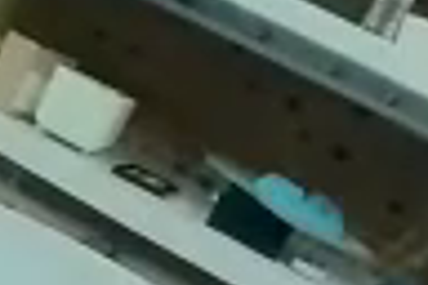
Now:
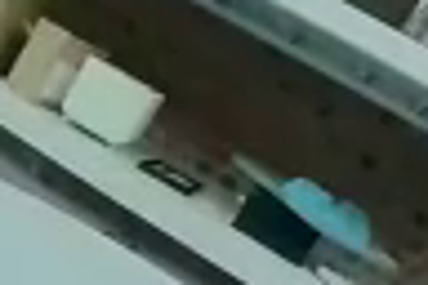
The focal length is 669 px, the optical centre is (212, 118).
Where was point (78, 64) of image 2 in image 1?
[48, 74]
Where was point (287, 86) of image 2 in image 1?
[258, 85]
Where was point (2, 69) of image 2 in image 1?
out of view
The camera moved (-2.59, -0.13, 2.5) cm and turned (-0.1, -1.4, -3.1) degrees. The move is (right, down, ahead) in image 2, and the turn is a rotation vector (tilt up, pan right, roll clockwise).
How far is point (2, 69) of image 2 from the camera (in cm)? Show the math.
In image 1: out of view, so can't triangulate
Depth by eye ≈ 129.5 cm
